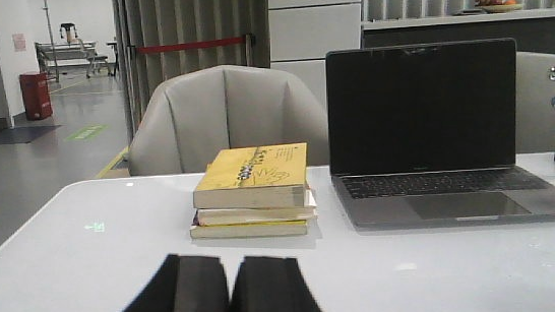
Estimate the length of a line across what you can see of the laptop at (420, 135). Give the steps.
Physical size ~ 29.6 cm
Opposite edges: (329, 142), (514, 129)
Apparent size = sqrt((514 - 329)**2 + (142 - 129)**2) = 185 px
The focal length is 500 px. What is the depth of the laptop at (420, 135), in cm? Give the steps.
Distance from the camera = focal length * physical size / apparent size = 500 * 29.6 / 185 = 80.0 cm
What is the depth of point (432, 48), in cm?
80.3
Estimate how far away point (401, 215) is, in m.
0.66
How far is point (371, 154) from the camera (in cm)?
83.0
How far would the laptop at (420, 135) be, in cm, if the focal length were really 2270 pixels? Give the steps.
Distance from the camera = focal length * physical size / apparent size = 2270 * 29.6 / 185 = 363.2 cm
